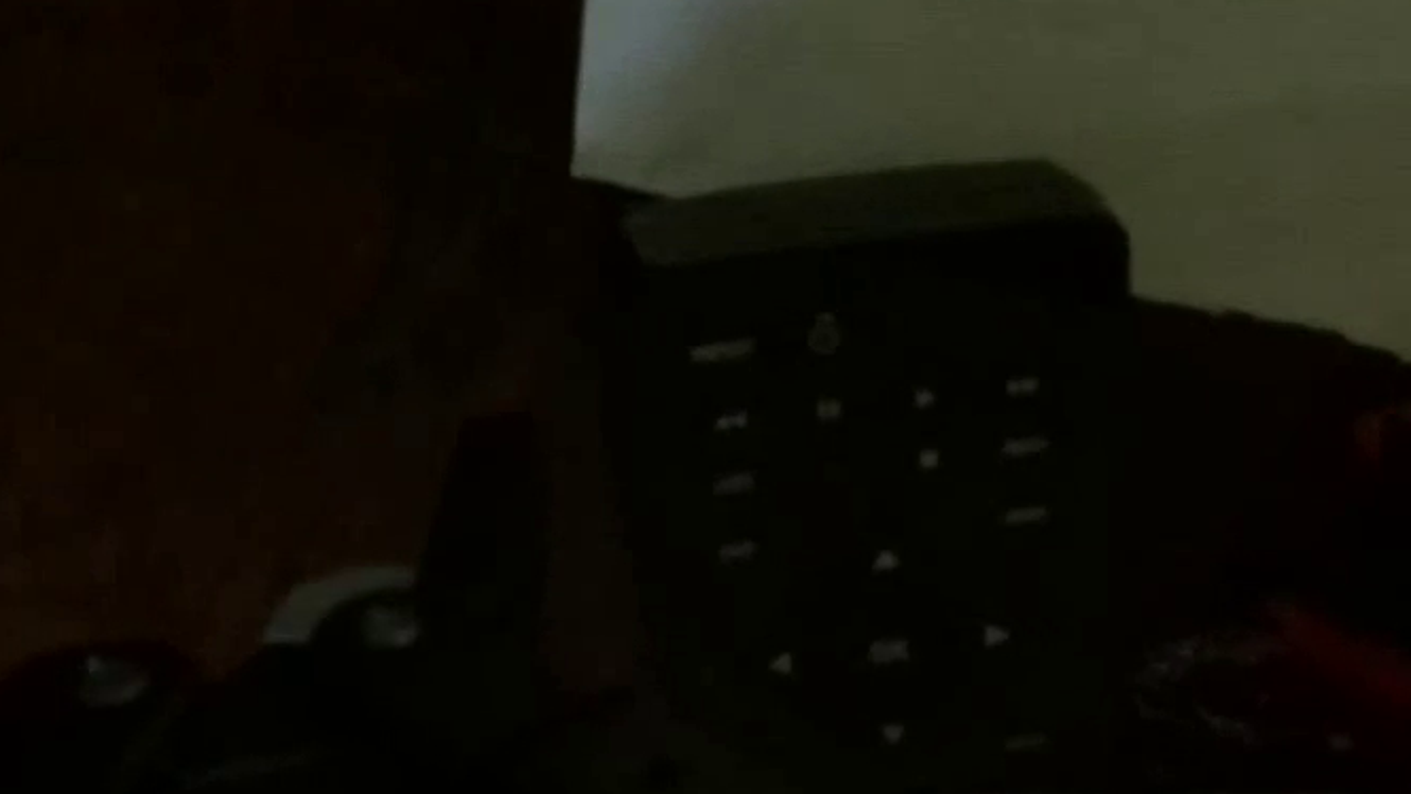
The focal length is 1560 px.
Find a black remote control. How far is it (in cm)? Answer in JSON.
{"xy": [868, 353], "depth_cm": 16.3}
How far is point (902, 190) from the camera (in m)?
0.173
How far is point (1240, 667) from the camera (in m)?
0.212
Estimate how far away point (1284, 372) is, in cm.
19.6
